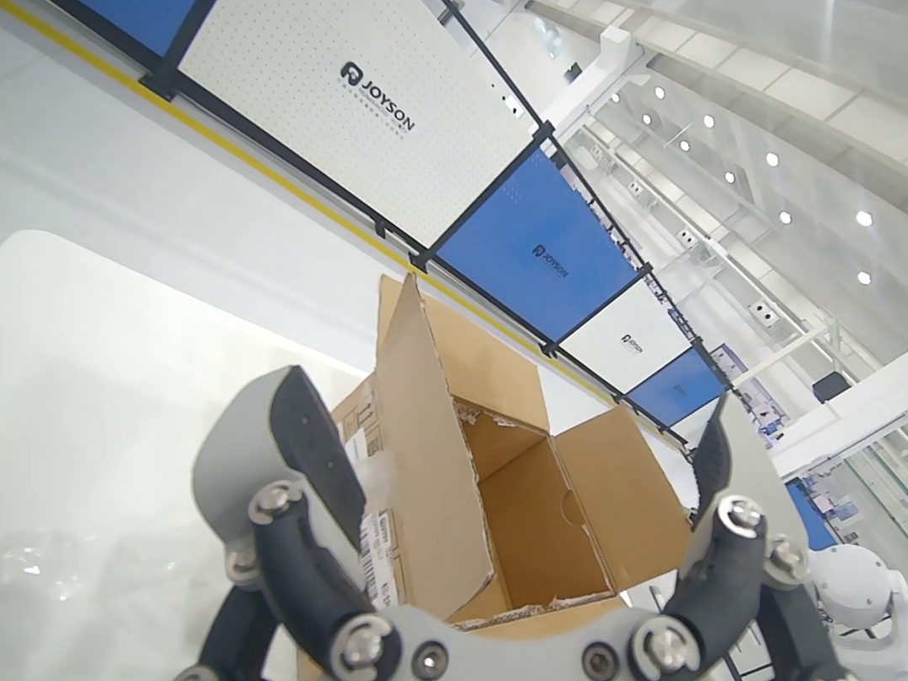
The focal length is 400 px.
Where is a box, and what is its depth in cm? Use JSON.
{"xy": [508, 525], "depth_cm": 60.9}
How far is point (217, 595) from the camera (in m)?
0.317
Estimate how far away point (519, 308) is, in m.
3.308
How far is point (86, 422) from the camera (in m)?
0.314
